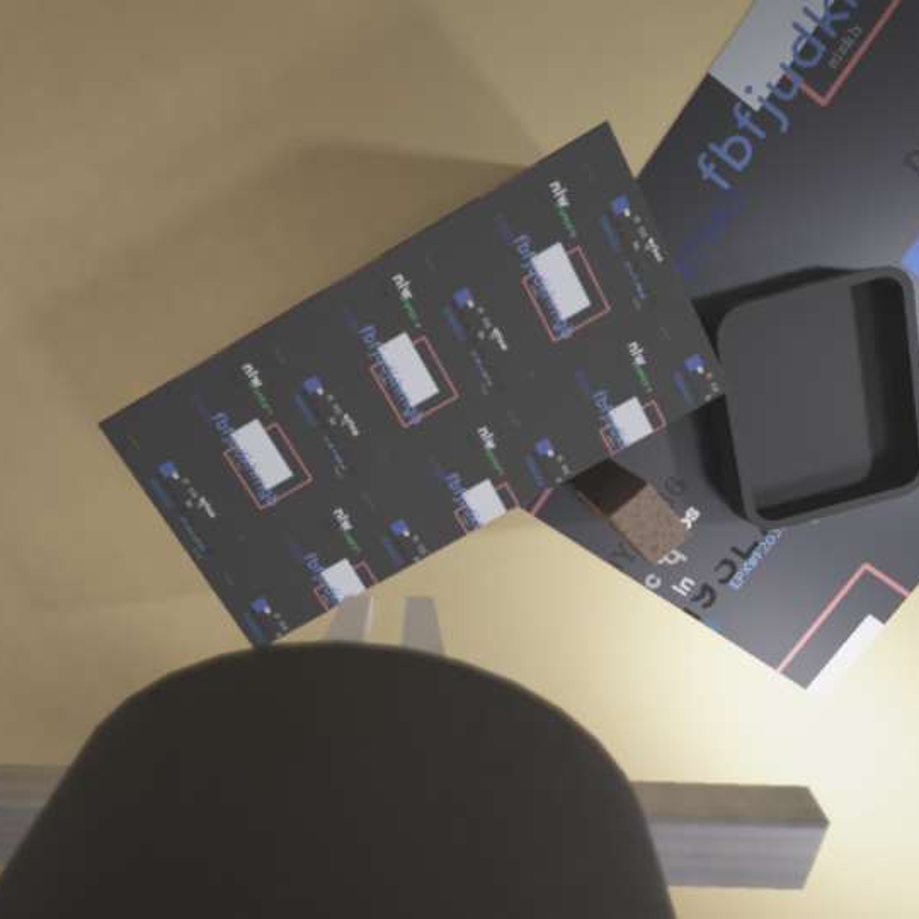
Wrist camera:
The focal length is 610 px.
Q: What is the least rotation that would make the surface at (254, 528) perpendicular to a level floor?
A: Roughly 90°
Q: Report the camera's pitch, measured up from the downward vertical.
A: Roughly 13°
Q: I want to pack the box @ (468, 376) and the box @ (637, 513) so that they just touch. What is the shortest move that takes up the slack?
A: Roughly 2.1 cm
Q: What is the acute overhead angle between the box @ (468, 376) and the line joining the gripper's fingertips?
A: Roughly 30°
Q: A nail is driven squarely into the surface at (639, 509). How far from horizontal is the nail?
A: Roughly 90°
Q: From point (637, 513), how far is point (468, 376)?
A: Roughly 9.8 cm
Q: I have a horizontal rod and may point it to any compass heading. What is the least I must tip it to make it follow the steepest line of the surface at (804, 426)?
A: Roughly 0°
